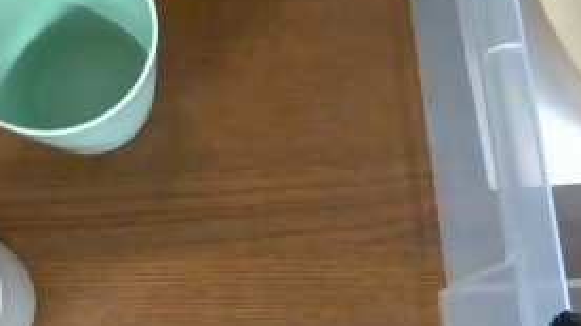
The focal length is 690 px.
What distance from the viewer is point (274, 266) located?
1.019ft

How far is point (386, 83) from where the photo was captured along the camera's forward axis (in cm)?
33.2

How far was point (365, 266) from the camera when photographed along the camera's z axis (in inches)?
12.36

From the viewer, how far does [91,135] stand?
249 mm

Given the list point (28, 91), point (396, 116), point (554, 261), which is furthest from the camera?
point (396, 116)

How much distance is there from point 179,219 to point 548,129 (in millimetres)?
176

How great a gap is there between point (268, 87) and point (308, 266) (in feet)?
0.280

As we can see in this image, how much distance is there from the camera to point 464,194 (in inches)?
11.86

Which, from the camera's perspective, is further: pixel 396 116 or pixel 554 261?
pixel 396 116

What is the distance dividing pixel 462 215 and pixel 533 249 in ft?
0.384

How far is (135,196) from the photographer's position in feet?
1.022

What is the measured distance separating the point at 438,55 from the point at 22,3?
186 mm

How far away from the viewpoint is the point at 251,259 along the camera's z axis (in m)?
0.310

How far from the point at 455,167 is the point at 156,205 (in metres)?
0.135

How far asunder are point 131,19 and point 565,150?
20.6 cm

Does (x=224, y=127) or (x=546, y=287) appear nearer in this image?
(x=546, y=287)

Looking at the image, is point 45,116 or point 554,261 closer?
point 554,261

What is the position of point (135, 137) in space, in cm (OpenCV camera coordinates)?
(-7.3, -1.2, 31.7)

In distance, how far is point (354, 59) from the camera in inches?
13.13

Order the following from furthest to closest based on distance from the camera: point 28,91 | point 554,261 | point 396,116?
1. point 396,116
2. point 28,91
3. point 554,261

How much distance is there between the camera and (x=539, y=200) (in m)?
0.185

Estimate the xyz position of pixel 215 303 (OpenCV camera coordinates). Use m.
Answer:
(-0.034, 0.062, 0.305)

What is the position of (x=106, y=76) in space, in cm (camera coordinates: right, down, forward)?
(-8.7, -4.1, 31.5)
